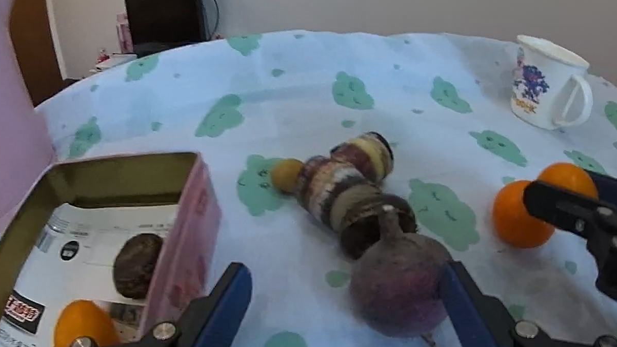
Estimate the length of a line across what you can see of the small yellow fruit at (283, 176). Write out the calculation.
Real size ≈ 2.3 cm
Edge pixels: (280, 190), (289, 159)
Size in the image = √((289 − 280)² + (190 − 159)²) = 32 px
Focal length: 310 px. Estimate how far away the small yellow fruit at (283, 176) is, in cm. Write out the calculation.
Distance = focal length × real size ÷ size in the image = 310 × 2.3 ÷ 32 = 22.3 cm
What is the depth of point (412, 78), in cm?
36.1
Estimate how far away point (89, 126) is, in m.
0.27
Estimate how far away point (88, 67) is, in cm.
222.1
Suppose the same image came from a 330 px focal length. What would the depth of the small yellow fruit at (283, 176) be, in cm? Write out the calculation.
Distance = focal length × real size ÷ size in the image = 330 × 2.3 ÷ 32 = 23.7 cm
